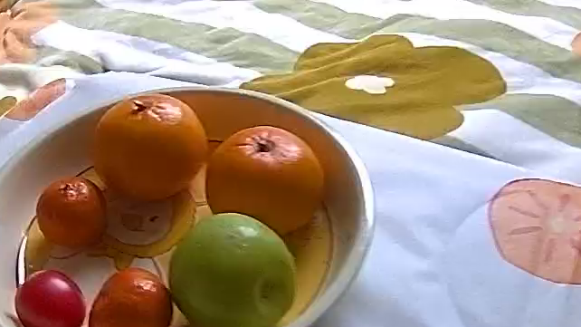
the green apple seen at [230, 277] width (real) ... 2 in
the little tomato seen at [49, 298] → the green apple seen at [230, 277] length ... 3 in
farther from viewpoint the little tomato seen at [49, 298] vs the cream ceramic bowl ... the cream ceramic bowl
